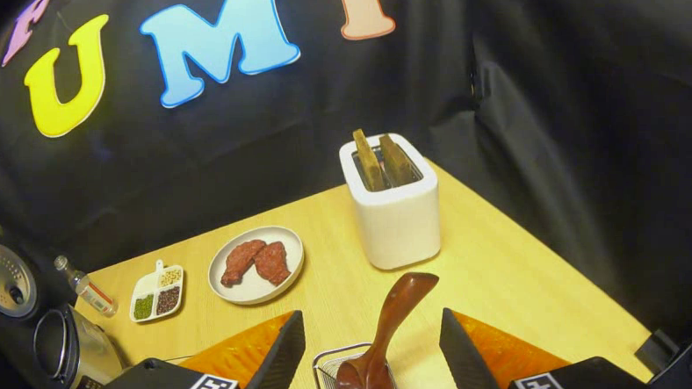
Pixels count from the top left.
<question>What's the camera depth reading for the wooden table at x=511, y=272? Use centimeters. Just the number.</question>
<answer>36.7</answer>
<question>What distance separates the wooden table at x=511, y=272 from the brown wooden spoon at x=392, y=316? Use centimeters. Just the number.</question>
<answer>26.7</answer>
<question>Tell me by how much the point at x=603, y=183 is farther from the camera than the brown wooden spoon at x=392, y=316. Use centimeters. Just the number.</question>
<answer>30.0</answer>
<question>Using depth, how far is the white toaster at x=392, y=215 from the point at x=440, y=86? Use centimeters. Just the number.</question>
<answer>60.6</answer>
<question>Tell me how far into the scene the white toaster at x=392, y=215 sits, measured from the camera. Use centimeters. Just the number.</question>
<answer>37.1</answer>
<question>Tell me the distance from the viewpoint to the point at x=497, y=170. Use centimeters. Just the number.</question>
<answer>79.8</answer>
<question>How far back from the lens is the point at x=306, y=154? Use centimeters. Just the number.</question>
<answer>75.2</answer>
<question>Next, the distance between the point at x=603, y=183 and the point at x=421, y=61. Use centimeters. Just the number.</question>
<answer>65.6</answer>
